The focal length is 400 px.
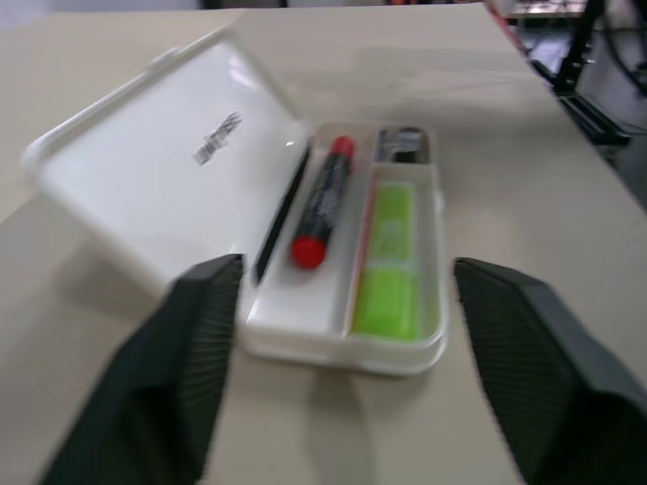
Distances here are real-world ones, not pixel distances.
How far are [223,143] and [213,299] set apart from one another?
142 millimetres

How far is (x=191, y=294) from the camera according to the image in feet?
0.25

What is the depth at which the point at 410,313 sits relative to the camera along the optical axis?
0.528 ft

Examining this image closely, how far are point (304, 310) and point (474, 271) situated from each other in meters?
0.10

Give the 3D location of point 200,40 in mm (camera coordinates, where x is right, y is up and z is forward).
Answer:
(-65, 110, 214)

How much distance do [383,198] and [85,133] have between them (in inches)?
5.51

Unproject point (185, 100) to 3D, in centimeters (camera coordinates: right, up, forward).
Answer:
(-6.5, 6.8, 18.9)

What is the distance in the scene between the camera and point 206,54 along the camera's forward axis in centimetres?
21.4

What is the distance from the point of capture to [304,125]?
28.3 cm

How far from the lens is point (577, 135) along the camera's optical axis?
0.29 metres

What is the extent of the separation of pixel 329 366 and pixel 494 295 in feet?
0.31

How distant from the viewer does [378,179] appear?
0.23 meters

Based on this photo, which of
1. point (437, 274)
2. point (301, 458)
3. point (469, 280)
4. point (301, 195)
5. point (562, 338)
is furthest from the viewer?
point (301, 195)

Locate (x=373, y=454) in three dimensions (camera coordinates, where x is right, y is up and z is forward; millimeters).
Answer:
(17, -70, 131)

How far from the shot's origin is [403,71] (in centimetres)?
39.9

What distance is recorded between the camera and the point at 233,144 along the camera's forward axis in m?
0.21

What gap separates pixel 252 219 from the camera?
20.2 centimetres

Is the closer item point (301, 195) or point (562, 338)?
point (562, 338)

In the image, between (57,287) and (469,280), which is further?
(57,287)

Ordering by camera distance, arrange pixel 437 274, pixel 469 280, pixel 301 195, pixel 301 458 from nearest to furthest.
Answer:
pixel 469 280 → pixel 301 458 → pixel 437 274 → pixel 301 195

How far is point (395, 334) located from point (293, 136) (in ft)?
0.52

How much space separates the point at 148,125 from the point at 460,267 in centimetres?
13.8
